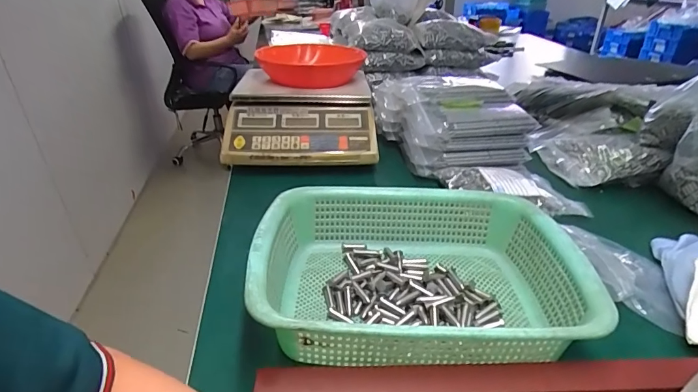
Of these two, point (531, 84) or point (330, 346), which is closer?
point (330, 346)

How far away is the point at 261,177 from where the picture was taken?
65.9 cm

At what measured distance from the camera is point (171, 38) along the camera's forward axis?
169.3 cm

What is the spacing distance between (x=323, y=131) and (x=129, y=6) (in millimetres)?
1439

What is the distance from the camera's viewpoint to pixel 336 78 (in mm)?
736

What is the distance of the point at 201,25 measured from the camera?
6.463ft

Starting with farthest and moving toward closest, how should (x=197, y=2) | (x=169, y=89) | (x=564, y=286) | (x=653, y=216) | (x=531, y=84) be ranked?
(x=169, y=89) → (x=197, y=2) → (x=531, y=84) → (x=653, y=216) → (x=564, y=286)

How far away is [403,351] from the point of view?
0.325 m

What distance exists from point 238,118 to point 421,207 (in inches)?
14.66

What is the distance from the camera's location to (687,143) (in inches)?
23.14

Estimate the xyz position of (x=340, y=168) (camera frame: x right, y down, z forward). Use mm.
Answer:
(-15, -45, 675)

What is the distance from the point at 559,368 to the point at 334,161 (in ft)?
1.447

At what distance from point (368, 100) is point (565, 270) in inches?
17.66

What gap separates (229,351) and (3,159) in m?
1.167

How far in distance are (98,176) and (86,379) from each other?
1.539 m

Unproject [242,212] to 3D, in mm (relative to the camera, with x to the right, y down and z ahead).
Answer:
(-148, 23, 570)

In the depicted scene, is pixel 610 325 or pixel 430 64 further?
pixel 430 64

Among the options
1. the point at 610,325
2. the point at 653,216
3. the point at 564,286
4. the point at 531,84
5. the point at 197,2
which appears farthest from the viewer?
the point at 197,2

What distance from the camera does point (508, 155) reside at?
2.202ft

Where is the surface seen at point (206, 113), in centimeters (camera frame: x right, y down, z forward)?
(-76.7, -44.4, 219.3)

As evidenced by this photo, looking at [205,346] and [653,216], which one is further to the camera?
[653,216]

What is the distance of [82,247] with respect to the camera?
159.8 cm

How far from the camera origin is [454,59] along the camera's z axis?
3.287 feet
